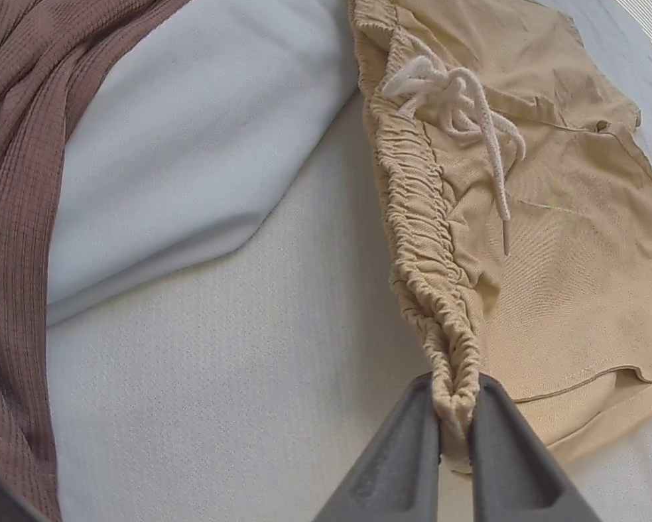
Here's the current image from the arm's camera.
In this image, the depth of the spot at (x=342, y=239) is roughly 17.3 centimetres.
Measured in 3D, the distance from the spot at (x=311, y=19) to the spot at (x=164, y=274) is 15.1 centimetres.
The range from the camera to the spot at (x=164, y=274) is 14.5 centimetres.
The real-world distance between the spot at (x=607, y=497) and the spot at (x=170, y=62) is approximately 34.7 centimetres.
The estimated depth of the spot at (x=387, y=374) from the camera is 15.7 centimetres.
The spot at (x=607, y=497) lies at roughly 16.0 centimetres from the camera.
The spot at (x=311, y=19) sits 17.0 centimetres from the camera.
